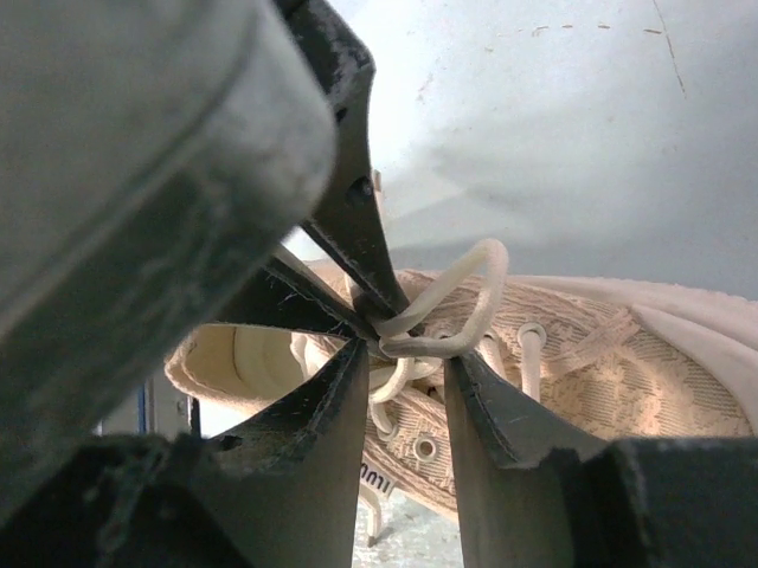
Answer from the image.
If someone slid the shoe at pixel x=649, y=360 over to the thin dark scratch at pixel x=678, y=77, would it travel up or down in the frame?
up
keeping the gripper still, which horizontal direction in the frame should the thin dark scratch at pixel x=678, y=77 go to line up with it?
left
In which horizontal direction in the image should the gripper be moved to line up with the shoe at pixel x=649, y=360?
right
